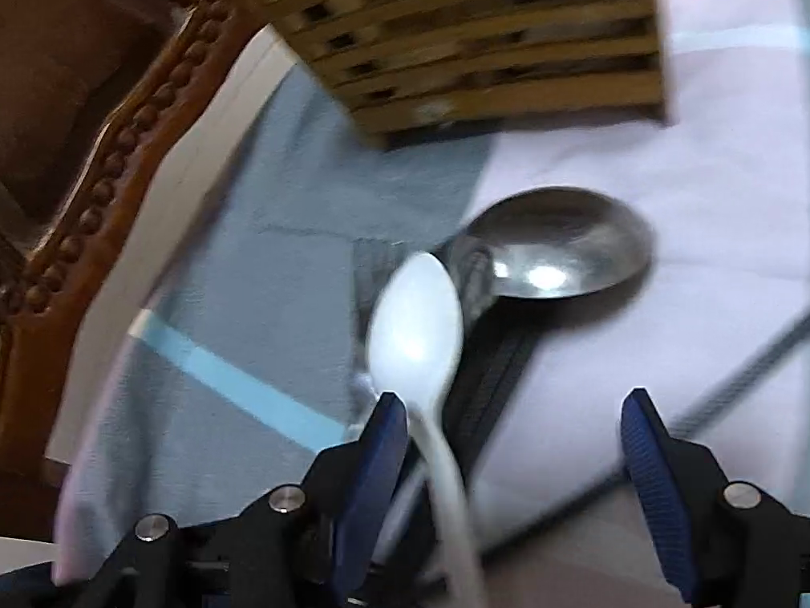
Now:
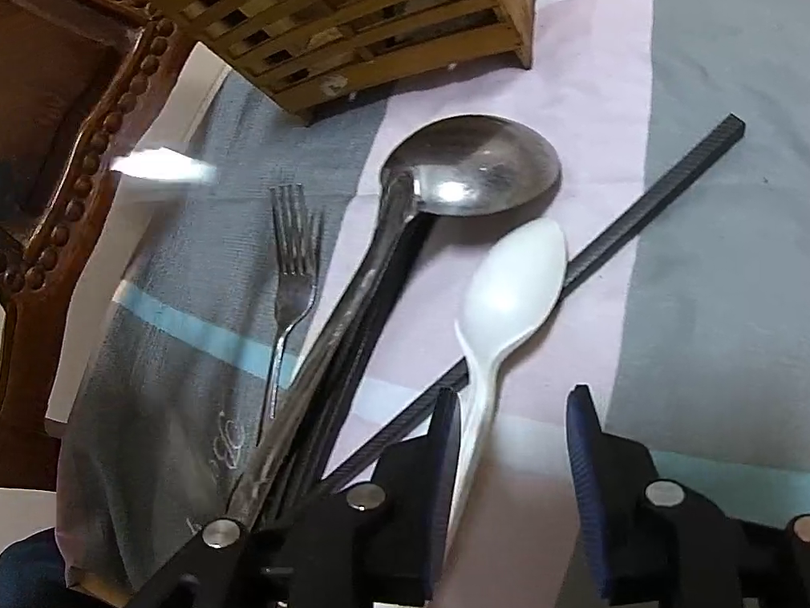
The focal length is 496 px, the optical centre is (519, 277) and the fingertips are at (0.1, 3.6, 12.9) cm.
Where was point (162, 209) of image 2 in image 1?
[194, 230]
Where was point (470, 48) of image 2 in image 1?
[608, 93]
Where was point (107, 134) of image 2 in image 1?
[137, 131]
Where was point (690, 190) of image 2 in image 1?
out of view
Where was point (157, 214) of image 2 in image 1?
[188, 235]
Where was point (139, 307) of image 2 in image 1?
[162, 344]
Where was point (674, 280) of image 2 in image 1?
out of view
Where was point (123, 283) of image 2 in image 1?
[143, 314]
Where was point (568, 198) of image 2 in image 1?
[731, 290]
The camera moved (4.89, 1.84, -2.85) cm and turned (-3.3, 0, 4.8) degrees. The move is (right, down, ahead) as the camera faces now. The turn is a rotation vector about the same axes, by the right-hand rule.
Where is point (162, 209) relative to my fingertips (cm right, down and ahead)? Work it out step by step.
Same point in image 1: (194, 230)
Lens distortion: too large to triangulate
Depth: about 24.7 cm
Right of the camera: about -22.2 cm
Down from the camera: about -4.2 cm
From the fingertips = (right, down, depth) - fingertips = (-22.2, -4.2, 24.7) - (0.1, 3.6, 12.9) = (-22.3, -7.8, 11.8) cm
Between the fingers? no
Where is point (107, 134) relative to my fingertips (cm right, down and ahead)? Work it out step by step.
Same point in image 1: (137, 131)
Lens distortion: too large to triangulate
Depth: about 19.2 cm
Right of the camera: about -22.6 cm
Down from the camera: about -7.9 cm
From the fingertips = (right, down, depth) - fingertips = (-22.6, -7.9, 19.2) - (0.1, 3.6, 12.9) = (-22.7, -11.5, 6.3) cm
Between the fingers? no
